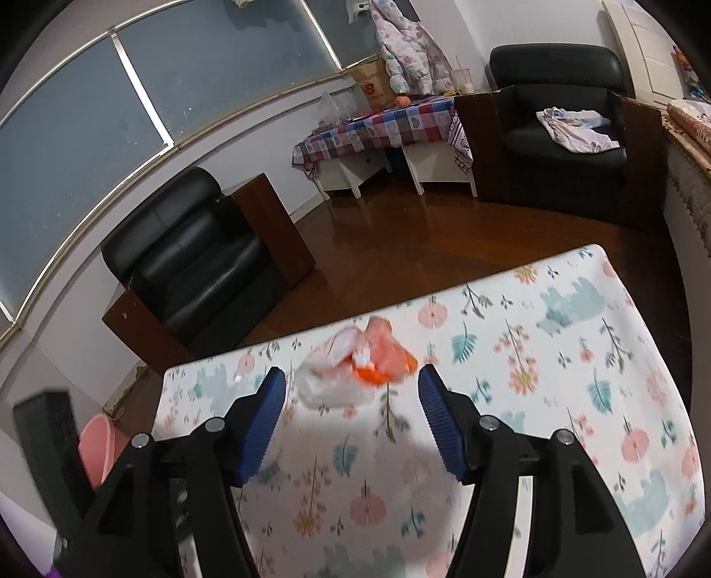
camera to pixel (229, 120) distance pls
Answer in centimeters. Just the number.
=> 137
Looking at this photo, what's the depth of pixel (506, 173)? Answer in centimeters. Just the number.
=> 96
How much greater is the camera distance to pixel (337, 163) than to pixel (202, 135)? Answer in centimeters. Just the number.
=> 41
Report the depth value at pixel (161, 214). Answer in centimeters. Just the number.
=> 117
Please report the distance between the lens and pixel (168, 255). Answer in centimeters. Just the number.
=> 118
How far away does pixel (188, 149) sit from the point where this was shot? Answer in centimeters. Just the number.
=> 126
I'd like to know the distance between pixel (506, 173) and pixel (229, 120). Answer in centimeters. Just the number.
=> 165
